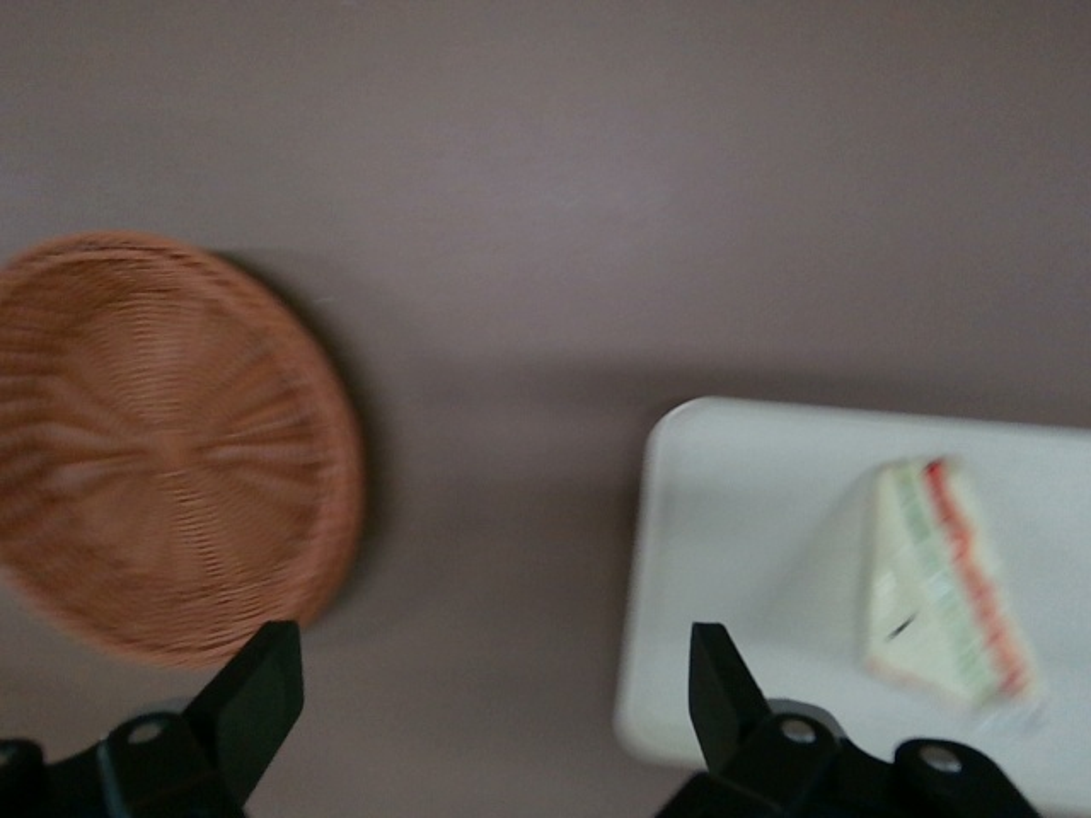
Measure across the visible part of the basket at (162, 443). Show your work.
True size: about 28.4 cm
Edge pixels: (183, 244), (183, 663)
Size in pixels = 663 - 244 = 419 px
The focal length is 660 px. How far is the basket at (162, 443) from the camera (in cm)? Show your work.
Distance = focal length * true size / size in pixels = 660 * 28.4 / 419 = 44.7 cm
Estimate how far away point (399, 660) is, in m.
0.497
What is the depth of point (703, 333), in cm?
42.0
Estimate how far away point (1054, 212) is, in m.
0.383
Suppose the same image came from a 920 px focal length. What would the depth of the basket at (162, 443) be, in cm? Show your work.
Distance = focal length * true size / size in pixels = 920 * 28.4 / 419 = 62.4 cm
